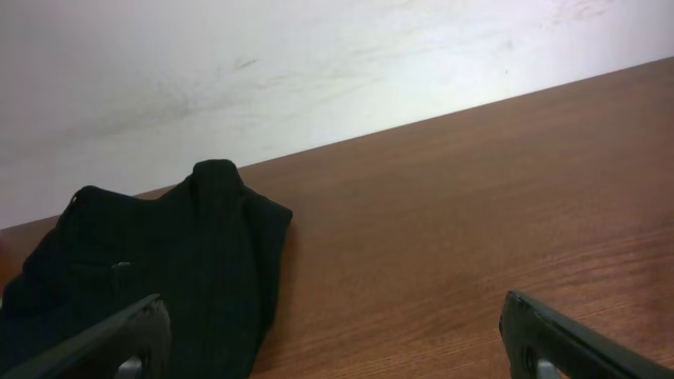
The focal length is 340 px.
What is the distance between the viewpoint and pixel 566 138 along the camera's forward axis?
0.480 metres

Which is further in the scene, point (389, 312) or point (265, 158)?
point (265, 158)

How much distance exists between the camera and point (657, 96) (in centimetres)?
53.2

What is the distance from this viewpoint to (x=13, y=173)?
0.564m

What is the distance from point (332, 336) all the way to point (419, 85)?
0.466 metres

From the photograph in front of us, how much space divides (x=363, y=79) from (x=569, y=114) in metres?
0.334

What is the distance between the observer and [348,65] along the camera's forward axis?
1.861 feet

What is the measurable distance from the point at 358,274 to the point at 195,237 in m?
0.161

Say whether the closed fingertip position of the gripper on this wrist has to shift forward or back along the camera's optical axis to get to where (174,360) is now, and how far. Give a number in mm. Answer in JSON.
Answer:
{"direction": "forward", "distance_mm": 148}

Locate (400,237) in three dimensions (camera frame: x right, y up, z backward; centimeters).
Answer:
(6.8, -5.2, -37.5)

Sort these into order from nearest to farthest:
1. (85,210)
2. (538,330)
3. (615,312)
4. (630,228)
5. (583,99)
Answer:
(538,330), (615,312), (630,228), (85,210), (583,99)

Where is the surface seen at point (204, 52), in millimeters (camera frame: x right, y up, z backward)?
(-206, 213, -524)

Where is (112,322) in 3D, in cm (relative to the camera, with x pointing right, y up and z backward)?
(-5.0, -2.9, -7.5)

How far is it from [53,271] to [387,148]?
1.471 feet

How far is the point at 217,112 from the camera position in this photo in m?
0.569

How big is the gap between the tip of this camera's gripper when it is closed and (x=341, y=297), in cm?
23.5

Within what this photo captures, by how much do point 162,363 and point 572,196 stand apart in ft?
1.371

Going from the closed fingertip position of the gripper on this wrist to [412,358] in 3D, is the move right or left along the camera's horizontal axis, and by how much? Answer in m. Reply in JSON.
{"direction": "right", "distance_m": 0.056}

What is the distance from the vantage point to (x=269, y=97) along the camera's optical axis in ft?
1.874

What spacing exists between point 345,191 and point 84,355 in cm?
42.1

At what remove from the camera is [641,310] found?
25.2 centimetres

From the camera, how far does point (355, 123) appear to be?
61.8cm

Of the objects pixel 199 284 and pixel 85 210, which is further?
pixel 85 210

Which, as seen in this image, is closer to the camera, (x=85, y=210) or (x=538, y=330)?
(x=538, y=330)

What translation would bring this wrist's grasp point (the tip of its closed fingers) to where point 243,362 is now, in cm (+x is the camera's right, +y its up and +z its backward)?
(-7.0, -9.5, -15.8)

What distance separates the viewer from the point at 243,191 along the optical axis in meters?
0.392

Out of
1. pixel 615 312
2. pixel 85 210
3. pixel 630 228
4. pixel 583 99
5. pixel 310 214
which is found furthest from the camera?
pixel 583 99
